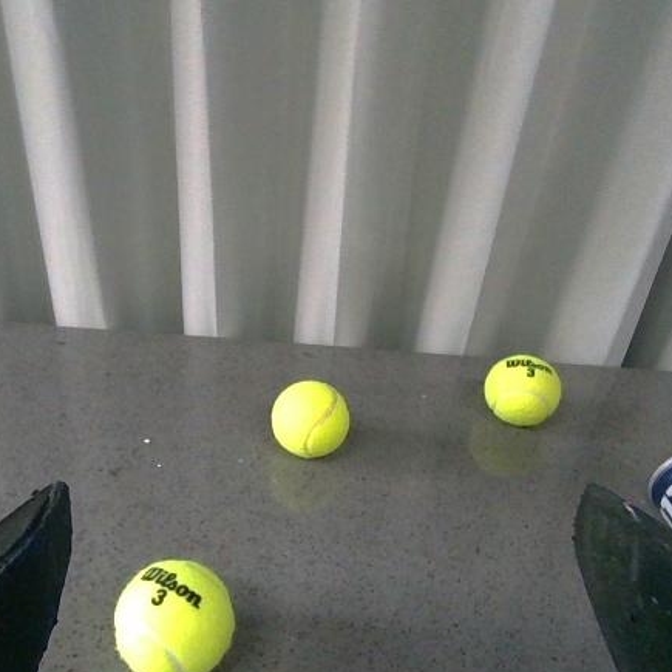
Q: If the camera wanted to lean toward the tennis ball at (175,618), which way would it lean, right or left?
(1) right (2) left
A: (2) left
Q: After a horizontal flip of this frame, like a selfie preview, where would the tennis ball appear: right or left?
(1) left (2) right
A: (2) right
